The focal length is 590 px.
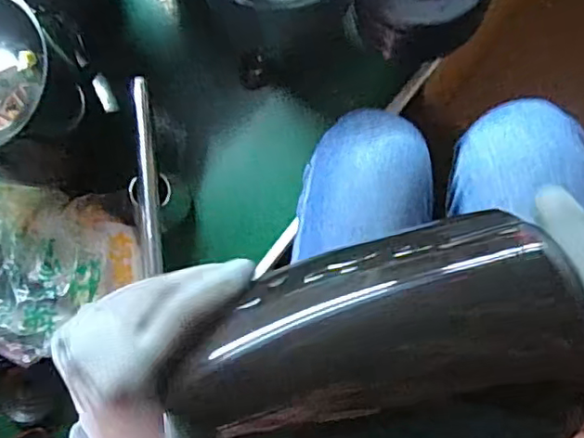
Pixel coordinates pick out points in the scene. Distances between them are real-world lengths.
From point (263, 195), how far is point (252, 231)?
3.8 centimetres

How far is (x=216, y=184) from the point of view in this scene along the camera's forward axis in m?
0.590

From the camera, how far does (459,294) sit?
0.356 meters

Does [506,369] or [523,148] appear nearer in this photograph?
[506,369]

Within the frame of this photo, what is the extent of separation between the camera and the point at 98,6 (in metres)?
0.583

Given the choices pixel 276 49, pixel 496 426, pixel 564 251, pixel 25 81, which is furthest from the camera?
pixel 276 49

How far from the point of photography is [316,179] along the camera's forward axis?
0.477 m

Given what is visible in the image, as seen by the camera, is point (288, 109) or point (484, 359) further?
point (288, 109)

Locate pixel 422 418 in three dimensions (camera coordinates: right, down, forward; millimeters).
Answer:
(79, 121, 348)

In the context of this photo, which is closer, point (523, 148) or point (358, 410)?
point (358, 410)

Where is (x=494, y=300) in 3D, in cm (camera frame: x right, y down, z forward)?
(11.8, 4.8, 34.8)

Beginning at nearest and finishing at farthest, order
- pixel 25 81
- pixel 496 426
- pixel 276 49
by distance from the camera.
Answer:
1. pixel 496 426
2. pixel 25 81
3. pixel 276 49

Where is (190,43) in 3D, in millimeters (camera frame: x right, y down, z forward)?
(-98, -167, 586)

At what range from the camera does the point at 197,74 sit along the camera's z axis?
1.936 ft

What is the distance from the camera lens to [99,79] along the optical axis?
60.7 cm

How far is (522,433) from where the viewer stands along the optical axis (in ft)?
1.085

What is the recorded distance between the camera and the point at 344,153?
1.511 feet

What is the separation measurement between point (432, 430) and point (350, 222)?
165mm

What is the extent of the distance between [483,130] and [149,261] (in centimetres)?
29.8

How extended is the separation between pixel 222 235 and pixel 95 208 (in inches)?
4.85

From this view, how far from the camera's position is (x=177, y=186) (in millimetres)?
592

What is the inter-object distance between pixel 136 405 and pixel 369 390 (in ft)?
0.501

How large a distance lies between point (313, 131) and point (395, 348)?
0.290 meters
